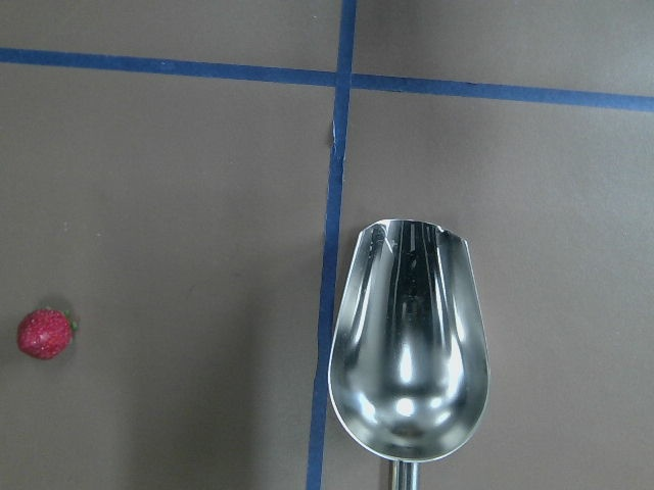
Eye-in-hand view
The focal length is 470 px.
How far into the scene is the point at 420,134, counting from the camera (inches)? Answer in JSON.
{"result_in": 12.8}
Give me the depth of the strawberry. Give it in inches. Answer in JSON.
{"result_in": 11.7}
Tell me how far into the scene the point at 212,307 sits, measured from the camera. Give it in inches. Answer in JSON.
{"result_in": 12.7}
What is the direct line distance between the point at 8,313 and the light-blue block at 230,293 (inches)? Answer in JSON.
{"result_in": null}
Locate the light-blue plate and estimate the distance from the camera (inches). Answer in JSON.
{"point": null, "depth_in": null}
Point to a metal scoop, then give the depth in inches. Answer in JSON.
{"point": [410, 346], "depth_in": 11.9}
